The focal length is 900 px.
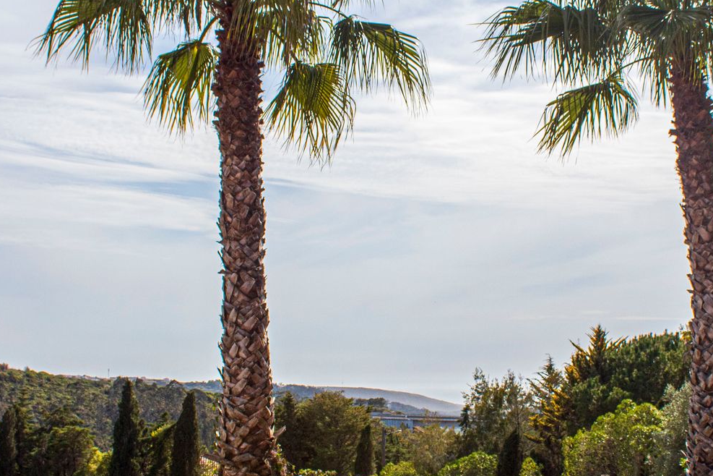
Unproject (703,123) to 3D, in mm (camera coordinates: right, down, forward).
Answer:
(3554, -1171, 9026)

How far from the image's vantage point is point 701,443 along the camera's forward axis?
8.56 m

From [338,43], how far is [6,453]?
118ft

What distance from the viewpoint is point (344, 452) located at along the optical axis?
39.3m

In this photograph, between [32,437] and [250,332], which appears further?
[32,437]

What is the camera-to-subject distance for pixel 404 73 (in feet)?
34.2

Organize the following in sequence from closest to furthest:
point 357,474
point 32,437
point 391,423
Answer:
point 357,474 → point 32,437 → point 391,423

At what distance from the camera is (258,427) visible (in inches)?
355

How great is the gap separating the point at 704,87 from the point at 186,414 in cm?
2669

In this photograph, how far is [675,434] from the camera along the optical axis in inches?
966

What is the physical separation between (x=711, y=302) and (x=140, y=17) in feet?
20.8

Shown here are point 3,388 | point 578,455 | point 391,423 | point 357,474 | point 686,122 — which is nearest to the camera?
point 686,122

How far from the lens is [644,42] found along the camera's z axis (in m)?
9.53

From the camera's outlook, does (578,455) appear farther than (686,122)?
Yes

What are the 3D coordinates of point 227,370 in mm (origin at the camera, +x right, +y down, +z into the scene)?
(-1282, 1324, 9060)

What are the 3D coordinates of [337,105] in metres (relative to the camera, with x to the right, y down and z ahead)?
(-0.22, -1.60, 10.94)

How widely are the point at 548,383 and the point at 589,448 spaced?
1441 cm

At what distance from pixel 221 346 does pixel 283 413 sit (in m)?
30.2

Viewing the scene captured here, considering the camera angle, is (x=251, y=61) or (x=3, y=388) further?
(x=3, y=388)

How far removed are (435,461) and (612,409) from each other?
8.12 metres

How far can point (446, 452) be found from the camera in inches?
1585

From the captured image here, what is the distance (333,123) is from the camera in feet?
35.9

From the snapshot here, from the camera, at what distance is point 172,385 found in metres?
73.5
